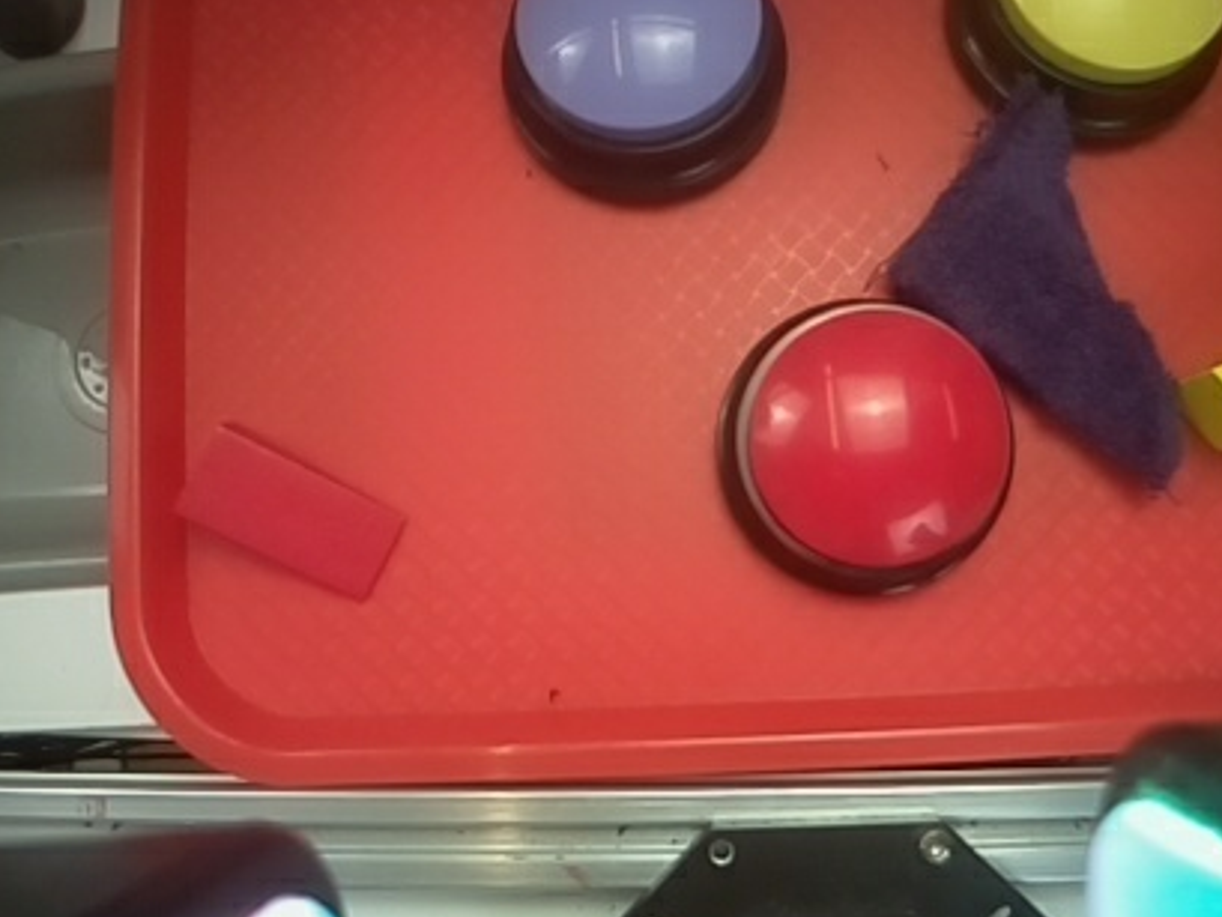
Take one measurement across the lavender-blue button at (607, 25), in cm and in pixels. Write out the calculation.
Actual size ≈ 7.2 cm
Endpoints: (515, 25), (760, 25)
Apparent size = 760 - 515 = 245 px
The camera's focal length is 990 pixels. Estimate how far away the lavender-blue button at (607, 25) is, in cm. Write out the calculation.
Distance from the camera = focal length · actual size / apparent size = 990 · 7.2 / 245 = 29.1 cm
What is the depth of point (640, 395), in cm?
30.2
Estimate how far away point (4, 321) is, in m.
0.30
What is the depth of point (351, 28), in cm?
30.9
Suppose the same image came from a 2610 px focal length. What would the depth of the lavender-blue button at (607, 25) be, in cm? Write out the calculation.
Distance from the camera = focal length · actual size / apparent size = 2610 · 7.2 / 245 = 76.7 cm
